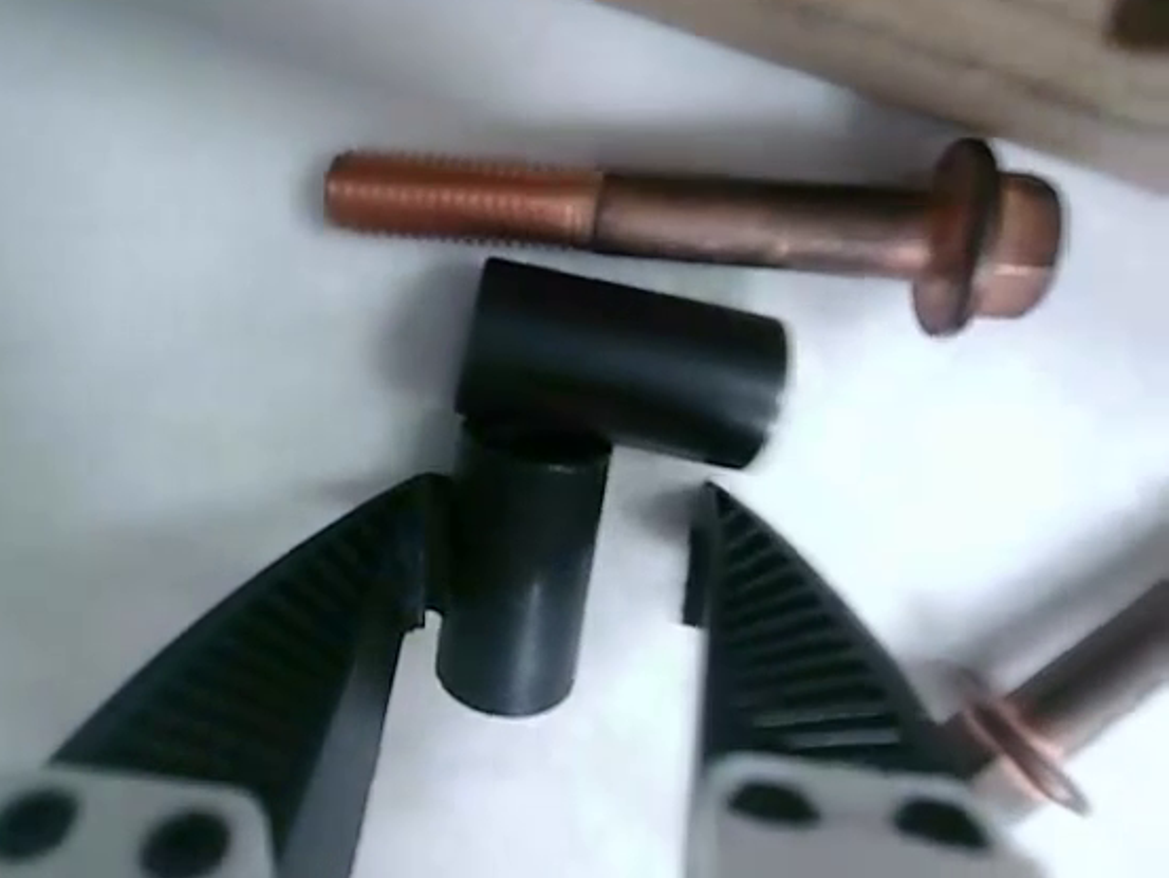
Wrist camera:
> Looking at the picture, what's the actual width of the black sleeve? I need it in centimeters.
2.0 centimetres.
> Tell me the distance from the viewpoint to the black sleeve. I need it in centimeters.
12.8 centimetres.
